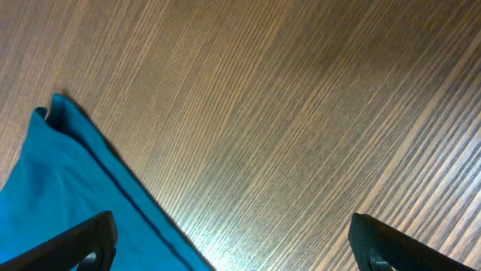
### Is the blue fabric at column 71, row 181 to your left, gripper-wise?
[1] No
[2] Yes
[2]

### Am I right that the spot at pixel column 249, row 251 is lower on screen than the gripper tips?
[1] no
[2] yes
[2]

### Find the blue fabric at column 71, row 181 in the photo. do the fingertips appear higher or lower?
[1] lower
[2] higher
[1]

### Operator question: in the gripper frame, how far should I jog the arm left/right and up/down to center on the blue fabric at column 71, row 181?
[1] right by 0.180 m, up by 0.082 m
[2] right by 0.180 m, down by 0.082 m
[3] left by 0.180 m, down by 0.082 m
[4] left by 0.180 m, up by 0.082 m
[3]

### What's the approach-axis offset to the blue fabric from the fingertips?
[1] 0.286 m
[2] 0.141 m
[2]

